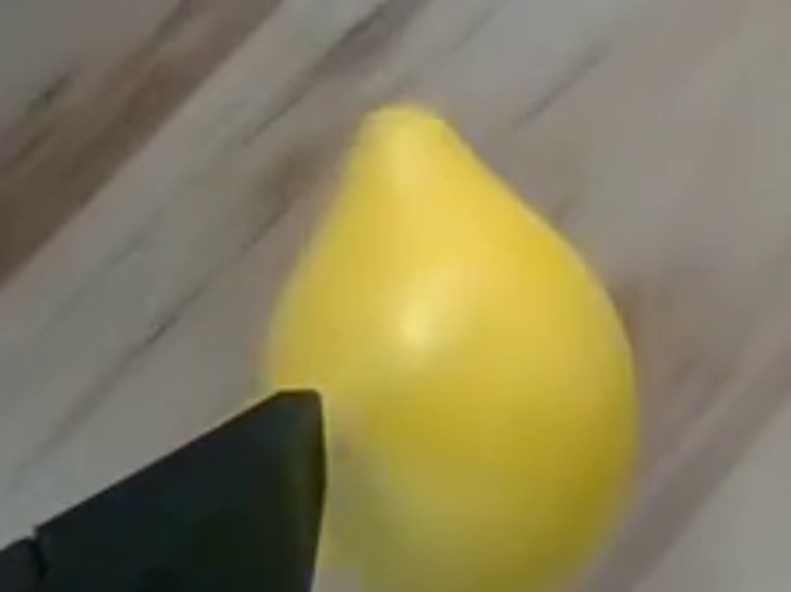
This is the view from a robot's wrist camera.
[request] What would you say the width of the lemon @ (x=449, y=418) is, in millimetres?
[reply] 46
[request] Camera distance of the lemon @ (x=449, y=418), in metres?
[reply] 0.120
